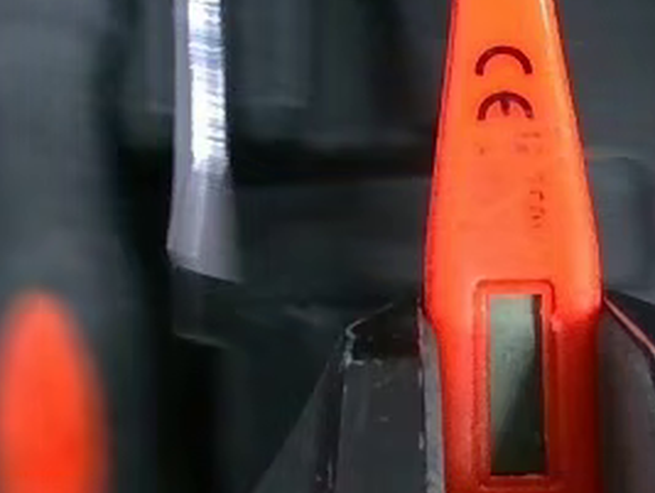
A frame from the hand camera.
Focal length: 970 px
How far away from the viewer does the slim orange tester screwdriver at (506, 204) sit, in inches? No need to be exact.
3 inches
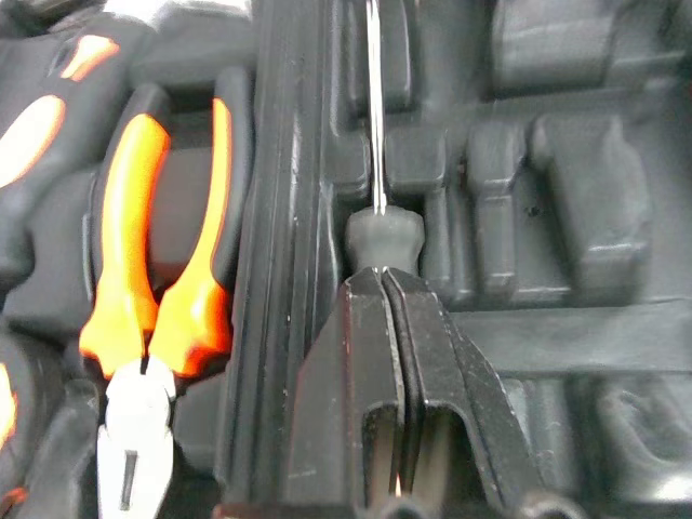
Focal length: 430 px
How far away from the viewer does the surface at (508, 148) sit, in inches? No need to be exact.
5 inches
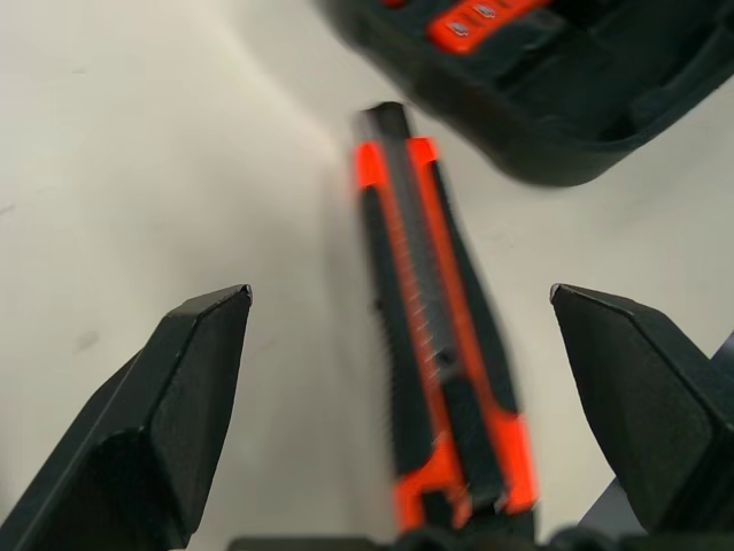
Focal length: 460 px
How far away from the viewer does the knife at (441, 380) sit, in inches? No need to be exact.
5 inches
